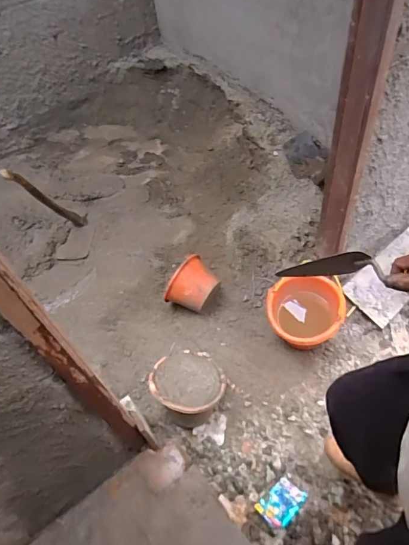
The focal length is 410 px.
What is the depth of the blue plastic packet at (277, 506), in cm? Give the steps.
Endpoints: (297, 486), (265, 521)
Physical size ~ 14.9 cm
Apparent size = sqrt((297 - 265)**2 + (521 - 486)**2) = 47 px
Depth = focal length * physical size / apparent size = 410 * 14.9 / 47 = 130.0 cm
